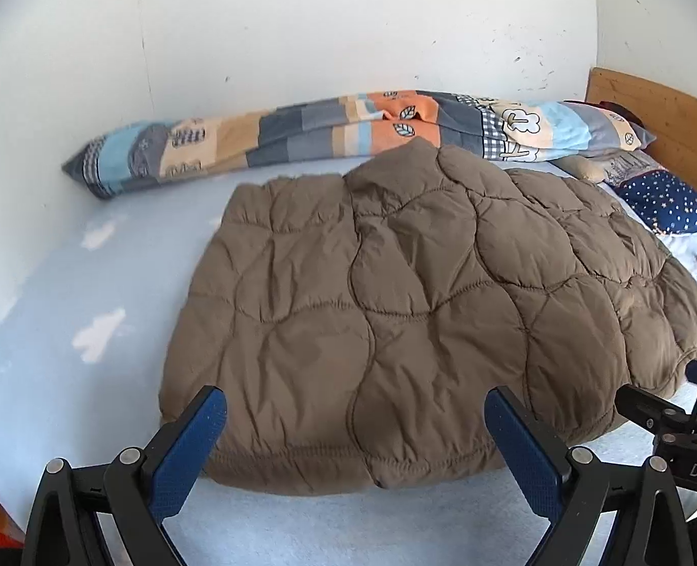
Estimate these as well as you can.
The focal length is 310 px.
### The rolled patchwork duvet @ x=333, y=128 is how far from the camera?
roughly 62.0 cm

### Depth of point x=454, y=296 from the viewer?
roughly 19.9 cm

### Need depth of point x=240, y=266 from the camera.
roughly 26.3 cm

### Point x=213, y=394 — depth?
roughly 9.8 cm

